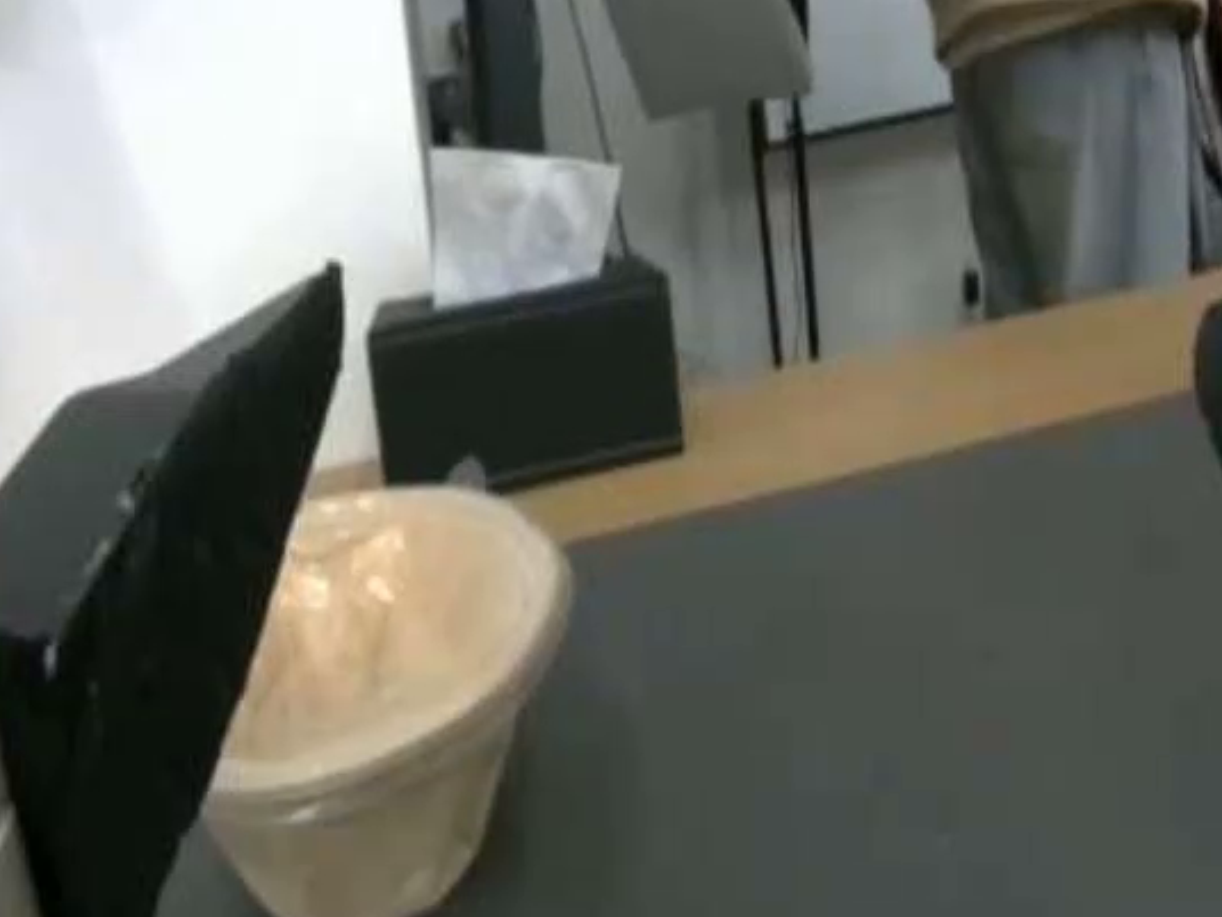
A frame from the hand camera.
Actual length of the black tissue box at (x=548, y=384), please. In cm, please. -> It's 19.6 cm long.
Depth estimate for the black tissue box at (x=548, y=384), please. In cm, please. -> About 72.8 cm.
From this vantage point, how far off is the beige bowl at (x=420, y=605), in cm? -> 45.5 cm from the camera.
